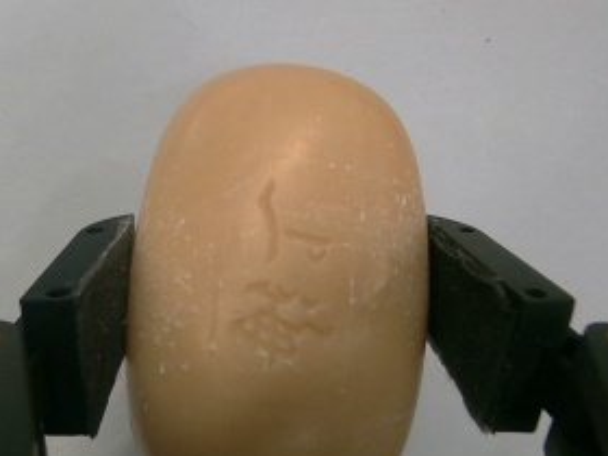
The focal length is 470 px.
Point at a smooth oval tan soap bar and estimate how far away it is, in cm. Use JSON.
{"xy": [279, 320], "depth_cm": 7.6}
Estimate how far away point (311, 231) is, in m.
0.078
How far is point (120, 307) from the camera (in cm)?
9.0
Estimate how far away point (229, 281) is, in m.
0.077
